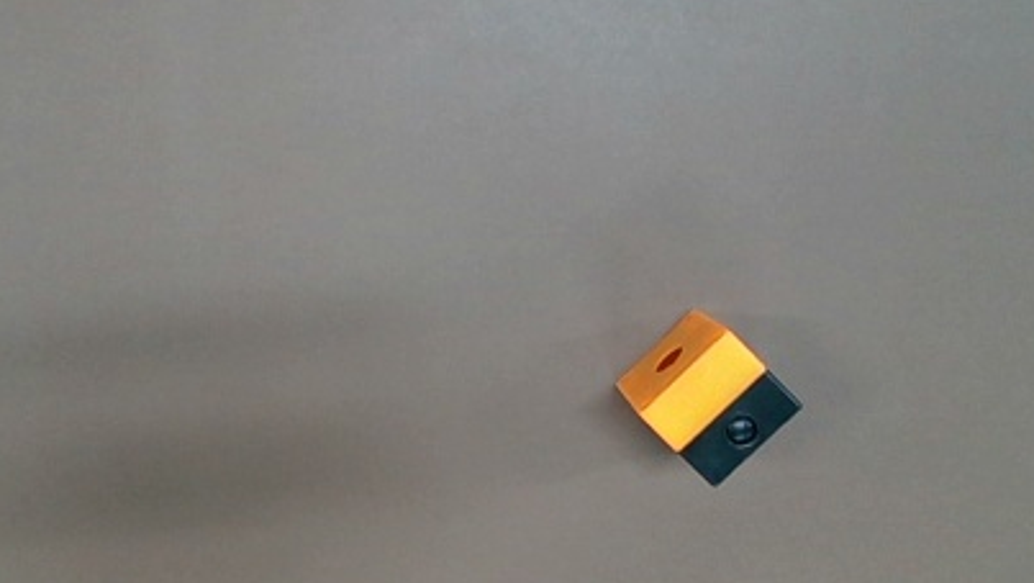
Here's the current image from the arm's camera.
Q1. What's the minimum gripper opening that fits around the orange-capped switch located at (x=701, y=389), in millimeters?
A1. Best guess: 85 millimeters.

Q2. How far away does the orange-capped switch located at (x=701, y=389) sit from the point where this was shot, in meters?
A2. Close to 0.574 meters.

